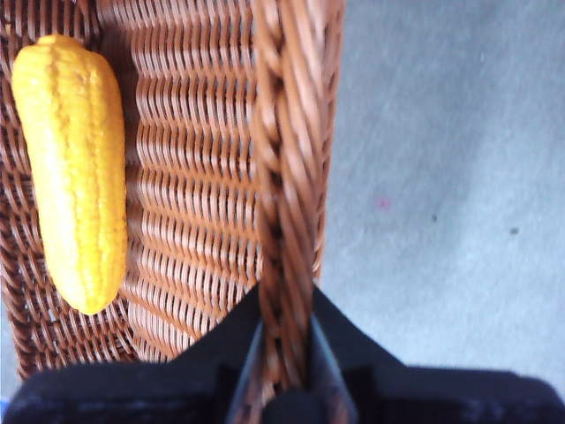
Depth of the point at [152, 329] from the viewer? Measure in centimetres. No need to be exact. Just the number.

22

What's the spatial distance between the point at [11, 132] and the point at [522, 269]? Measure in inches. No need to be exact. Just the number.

13

